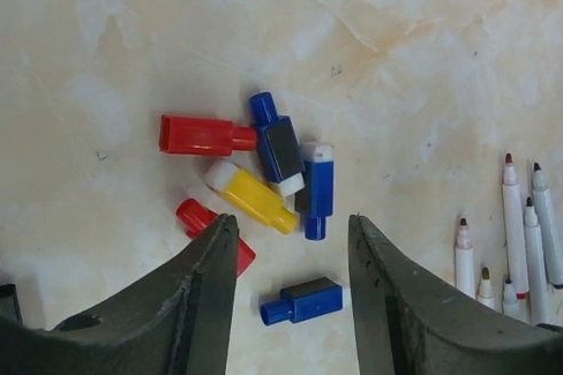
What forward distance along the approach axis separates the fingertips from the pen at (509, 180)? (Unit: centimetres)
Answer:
Approximately 8.7 centimetres.
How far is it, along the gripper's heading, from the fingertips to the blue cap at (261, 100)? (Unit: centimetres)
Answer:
Approximately 5.8 centimetres.
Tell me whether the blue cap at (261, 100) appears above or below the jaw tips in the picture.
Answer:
Above.
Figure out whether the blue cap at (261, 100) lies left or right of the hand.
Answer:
Left.
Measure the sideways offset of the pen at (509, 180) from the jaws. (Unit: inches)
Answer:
Right: 4.7 inches.
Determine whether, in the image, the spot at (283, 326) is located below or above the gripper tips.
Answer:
Below.
